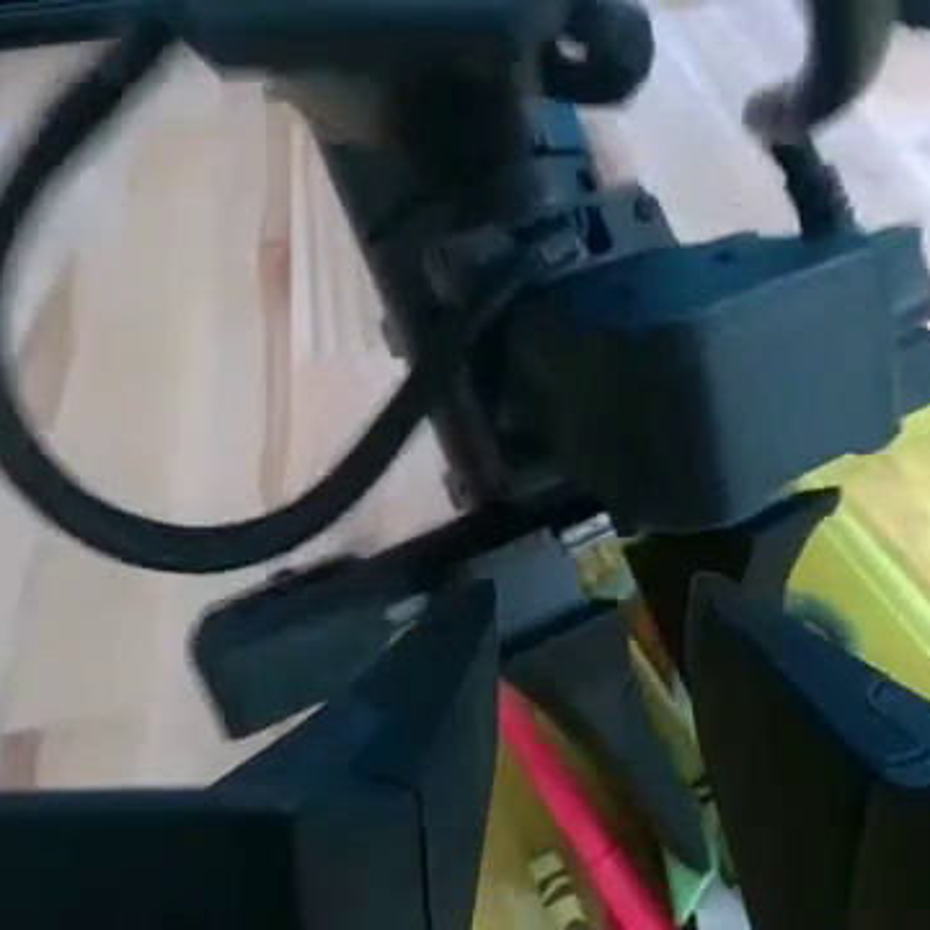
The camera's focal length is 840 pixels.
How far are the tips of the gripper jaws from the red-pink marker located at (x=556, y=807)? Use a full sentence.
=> Right now, the red-pink marker located at (x=556, y=807) is 136mm from the gripper tips.
